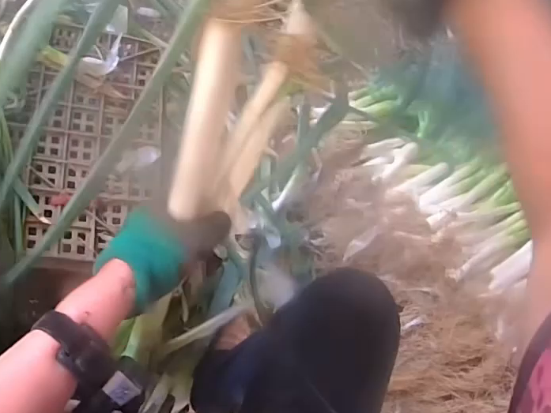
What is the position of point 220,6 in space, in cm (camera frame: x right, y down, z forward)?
(-3.4, -15.5, 35.5)

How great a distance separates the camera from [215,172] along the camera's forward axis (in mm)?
425

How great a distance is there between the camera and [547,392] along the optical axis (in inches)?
7.85

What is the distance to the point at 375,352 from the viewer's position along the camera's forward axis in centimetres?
54.5

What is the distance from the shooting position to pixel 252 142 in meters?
0.434

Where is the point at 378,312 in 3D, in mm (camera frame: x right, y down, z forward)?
(125, 118, 556)

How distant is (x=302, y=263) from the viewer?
107.7 cm

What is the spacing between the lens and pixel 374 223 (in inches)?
40.01

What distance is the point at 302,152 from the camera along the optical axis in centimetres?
109.9

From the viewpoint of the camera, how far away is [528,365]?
0.751ft

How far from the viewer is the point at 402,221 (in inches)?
38.78
